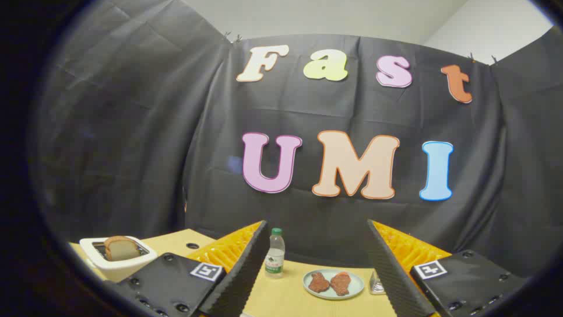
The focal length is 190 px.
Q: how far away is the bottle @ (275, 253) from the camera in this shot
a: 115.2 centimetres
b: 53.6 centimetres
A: b
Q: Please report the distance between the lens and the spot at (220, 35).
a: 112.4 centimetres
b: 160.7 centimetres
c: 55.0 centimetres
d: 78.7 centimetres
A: a
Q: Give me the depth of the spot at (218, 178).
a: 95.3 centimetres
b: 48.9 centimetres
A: a
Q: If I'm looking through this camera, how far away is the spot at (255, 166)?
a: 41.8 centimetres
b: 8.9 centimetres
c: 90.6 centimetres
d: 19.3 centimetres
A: c
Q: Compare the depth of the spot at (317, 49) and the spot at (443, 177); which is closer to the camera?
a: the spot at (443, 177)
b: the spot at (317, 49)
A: a
